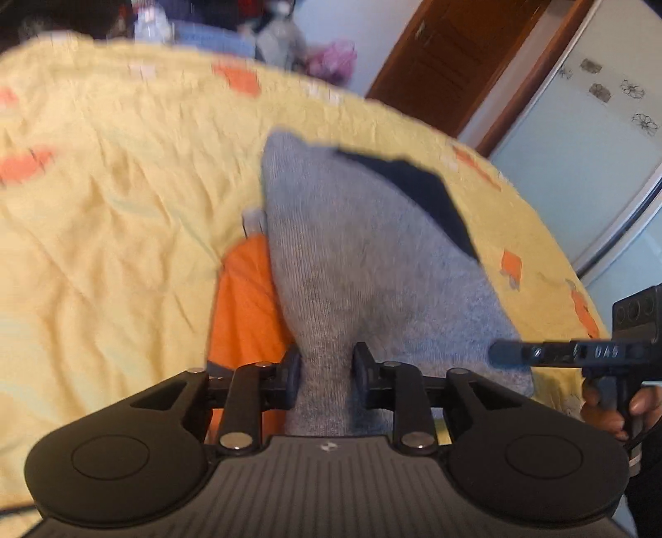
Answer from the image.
Q1. Compute the depth of the yellow bedspread at pixel [104, 257] in camera coordinates. I need it in centimeters. Roughly is fine. Don't use digits.
A1. fifteen centimetres

Q2. What's the camera depth reading for the point at [325, 334], in centimeters? Roughly is fine. Don't use digits.
A2. fifteen centimetres

Q3. For this image, determine the depth of the wooden door at pixel [447, 62]. I need it in centimeters. Roughly is fine. Don't use digits.
A3. one hundred eighty-six centimetres

Q4. Please identify which of the point at [223, 287] and the point at [385, 105] is nearest the camera.
A4. the point at [223, 287]

Q5. Next, the distance between the yellow bedspread at pixel [104, 257] and the wooden door at pixel [447, 62]. I need it in centimeters. Roughly is fine. Don't use digits.
A5. two hundred sixty-one centimetres

